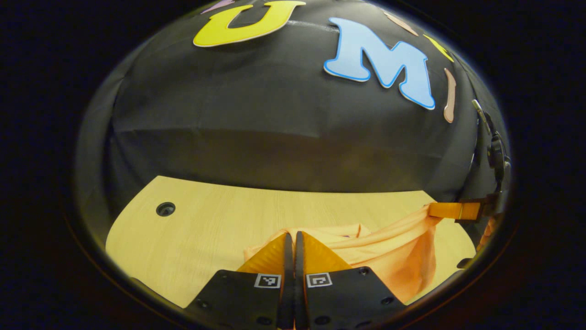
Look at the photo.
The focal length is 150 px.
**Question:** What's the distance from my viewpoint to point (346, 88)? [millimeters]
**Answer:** I'd estimate 312 millimeters.

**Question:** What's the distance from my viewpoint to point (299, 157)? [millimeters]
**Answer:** I'd estimate 393 millimeters.

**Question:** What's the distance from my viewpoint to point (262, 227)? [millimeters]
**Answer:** I'd estimate 299 millimeters.

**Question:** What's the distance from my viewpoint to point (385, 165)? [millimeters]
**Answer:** I'd estimate 420 millimeters.

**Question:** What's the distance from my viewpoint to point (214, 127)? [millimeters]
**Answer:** I'd estimate 338 millimeters.

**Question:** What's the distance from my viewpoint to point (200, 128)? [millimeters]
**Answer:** I'd estimate 334 millimeters.

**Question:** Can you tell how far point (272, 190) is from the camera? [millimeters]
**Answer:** Roughly 431 millimeters from the viewpoint.

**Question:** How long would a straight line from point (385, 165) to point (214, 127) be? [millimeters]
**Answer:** Close to 536 millimeters.

